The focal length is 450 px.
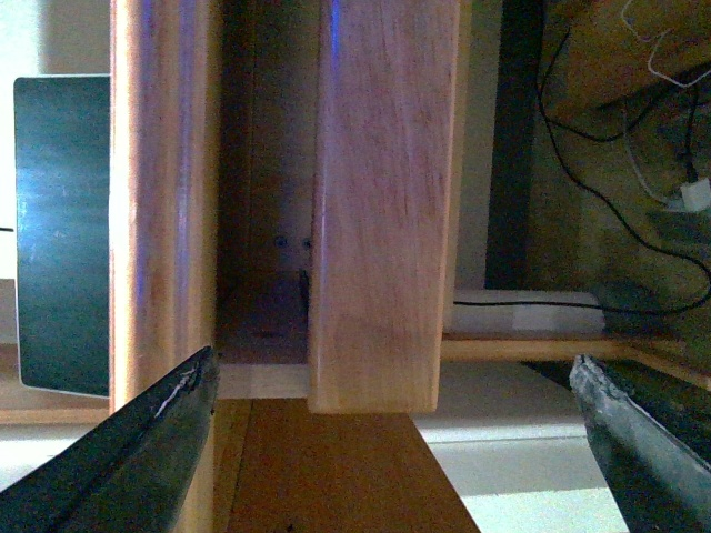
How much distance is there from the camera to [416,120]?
0.137 meters

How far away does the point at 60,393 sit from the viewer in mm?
448

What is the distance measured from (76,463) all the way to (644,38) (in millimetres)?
933

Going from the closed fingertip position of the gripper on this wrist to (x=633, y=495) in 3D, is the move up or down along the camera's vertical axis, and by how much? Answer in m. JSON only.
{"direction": "down", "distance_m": 0.020}

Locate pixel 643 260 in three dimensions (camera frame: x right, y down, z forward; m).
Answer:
(0.535, -0.023, 0.815)

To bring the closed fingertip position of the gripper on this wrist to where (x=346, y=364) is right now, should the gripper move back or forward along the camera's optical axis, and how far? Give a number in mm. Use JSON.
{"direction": "forward", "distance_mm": 41}

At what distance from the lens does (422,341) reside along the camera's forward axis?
143mm

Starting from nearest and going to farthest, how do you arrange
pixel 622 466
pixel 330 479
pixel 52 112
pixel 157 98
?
pixel 622 466 < pixel 157 98 < pixel 330 479 < pixel 52 112

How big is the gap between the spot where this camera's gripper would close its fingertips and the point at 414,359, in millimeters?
43

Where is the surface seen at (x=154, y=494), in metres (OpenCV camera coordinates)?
(-0.034, 0.038, 0.076)

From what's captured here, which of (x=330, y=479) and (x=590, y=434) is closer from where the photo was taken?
(x=590, y=434)

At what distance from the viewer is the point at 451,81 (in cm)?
13.6

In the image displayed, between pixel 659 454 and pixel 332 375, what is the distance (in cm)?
9.0

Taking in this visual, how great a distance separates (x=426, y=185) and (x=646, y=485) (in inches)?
3.70

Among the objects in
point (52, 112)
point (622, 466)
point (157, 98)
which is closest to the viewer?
point (622, 466)

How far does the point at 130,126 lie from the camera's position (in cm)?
12.4

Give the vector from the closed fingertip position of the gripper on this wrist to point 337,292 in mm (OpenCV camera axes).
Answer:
(-14, -15, 38)

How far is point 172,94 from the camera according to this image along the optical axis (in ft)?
0.413

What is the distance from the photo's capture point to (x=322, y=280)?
0.458 ft

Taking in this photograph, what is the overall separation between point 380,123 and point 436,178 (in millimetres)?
24

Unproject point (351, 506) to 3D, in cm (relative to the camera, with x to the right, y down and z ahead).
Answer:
(-0.2, 13.2, 24.8)

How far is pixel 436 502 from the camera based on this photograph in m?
0.257

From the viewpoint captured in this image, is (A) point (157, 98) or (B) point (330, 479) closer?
(A) point (157, 98)

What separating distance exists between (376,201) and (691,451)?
97 mm

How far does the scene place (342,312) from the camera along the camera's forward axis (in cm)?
14.1

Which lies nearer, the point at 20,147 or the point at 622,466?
the point at 622,466

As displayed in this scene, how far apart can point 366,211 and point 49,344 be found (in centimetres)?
43.4
